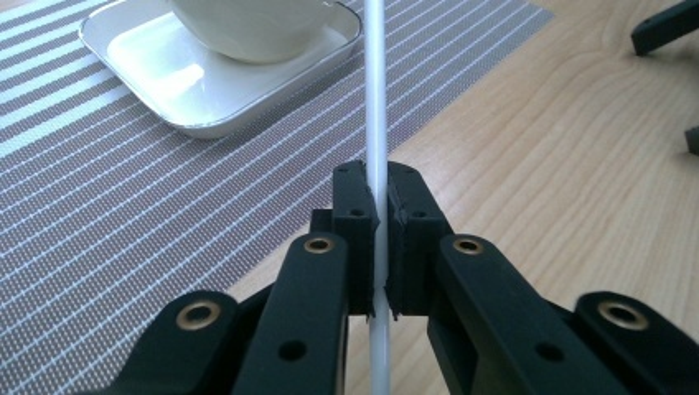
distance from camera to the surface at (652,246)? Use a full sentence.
In camera coordinates, the surface at (652,246) has a depth of 17.9 centimeters.
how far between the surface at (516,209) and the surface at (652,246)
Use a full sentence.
Going straight from the surface at (516,209) to the surface at (652,246) covers 6.8 centimeters.
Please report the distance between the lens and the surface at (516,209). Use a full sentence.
The depth of the surface at (516,209) is 18.9 centimeters.
